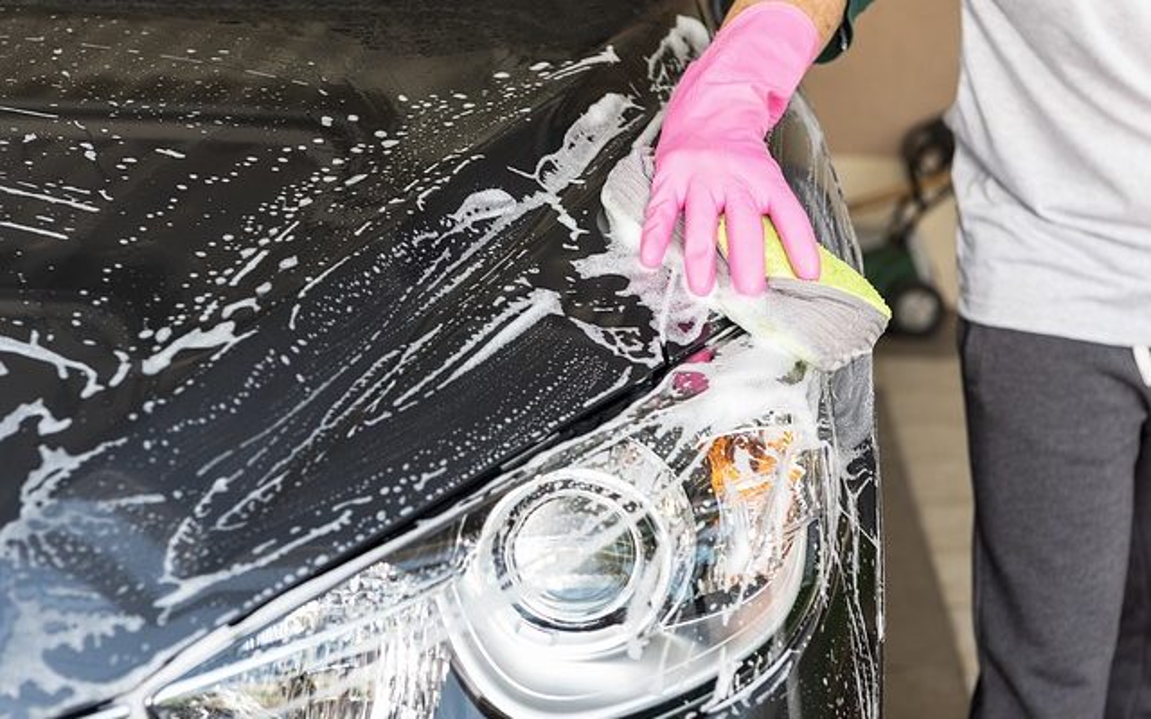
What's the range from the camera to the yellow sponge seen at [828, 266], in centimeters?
132.8 centimeters
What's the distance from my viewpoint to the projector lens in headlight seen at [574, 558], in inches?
46.8 inches
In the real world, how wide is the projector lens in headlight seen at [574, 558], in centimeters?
7.0 centimeters
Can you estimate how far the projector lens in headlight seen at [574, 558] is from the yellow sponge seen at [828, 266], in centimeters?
26.4 centimeters
